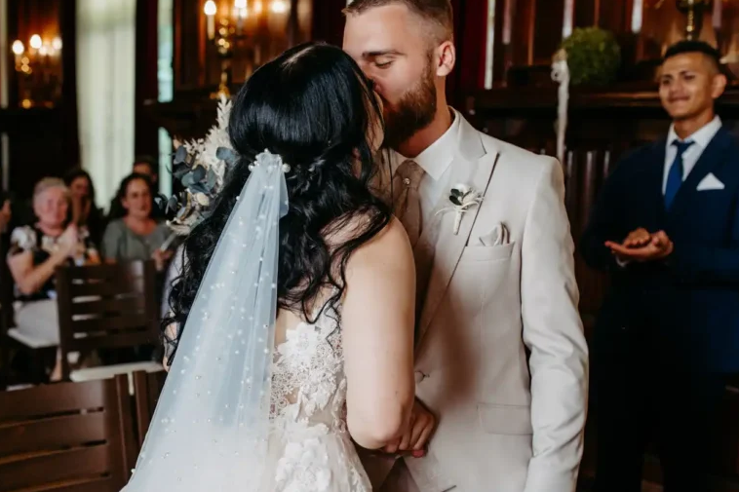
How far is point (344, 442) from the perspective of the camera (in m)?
1.52

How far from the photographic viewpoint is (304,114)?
1348mm

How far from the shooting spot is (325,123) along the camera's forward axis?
135 cm

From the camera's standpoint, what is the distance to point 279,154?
1.38 m

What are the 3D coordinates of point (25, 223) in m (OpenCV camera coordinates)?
(-1.99, -0.13, 5.09)

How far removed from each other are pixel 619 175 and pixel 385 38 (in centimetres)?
194

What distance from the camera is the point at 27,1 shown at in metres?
10.6

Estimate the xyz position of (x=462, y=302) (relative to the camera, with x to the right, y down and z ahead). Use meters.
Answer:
(0.17, 0.10, 1.65)

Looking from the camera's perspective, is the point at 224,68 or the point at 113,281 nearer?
the point at 113,281

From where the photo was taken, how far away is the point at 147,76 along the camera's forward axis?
799cm

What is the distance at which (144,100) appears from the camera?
313 inches

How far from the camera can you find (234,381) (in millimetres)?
1406

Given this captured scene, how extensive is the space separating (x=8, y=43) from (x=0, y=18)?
0.56 m

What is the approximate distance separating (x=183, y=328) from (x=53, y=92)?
9.45 metres

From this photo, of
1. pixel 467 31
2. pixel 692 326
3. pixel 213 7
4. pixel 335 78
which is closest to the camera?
pixel 335 78

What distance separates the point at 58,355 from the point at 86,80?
5.58 m

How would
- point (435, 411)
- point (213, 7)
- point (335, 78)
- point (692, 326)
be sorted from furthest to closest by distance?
1. point (213, 7)
2. point (692, 326)
3. point (435, 411)
4. point (335, 78)

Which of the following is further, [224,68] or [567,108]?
[224,68]

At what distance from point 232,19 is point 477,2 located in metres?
2.70

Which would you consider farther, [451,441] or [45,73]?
[45,73]

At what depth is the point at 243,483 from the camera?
1.37 meters

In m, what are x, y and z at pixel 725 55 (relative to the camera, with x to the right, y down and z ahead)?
(1.38, -0.74, 3.50)

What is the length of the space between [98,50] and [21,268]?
4.89 meters
